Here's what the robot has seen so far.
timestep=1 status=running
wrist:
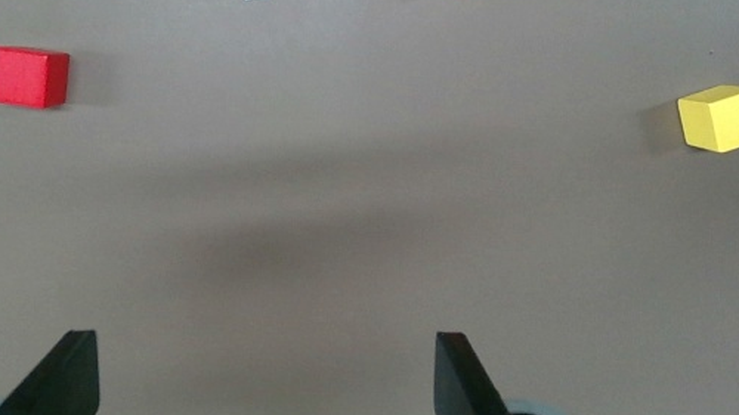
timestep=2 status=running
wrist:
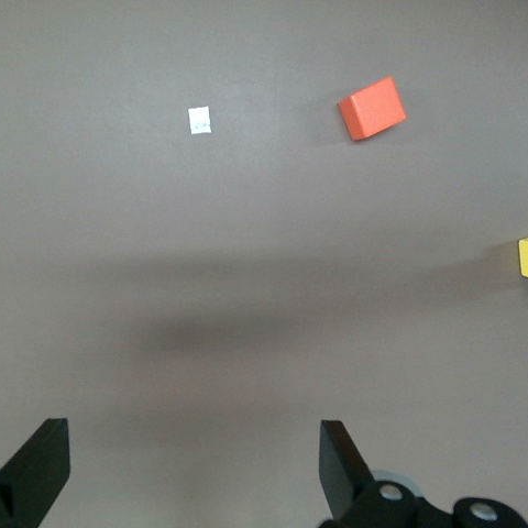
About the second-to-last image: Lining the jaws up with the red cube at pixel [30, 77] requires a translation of 24 centimetres to the left and 8 centimetres up.
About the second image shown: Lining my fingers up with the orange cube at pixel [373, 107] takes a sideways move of 18 centimetres to the right.
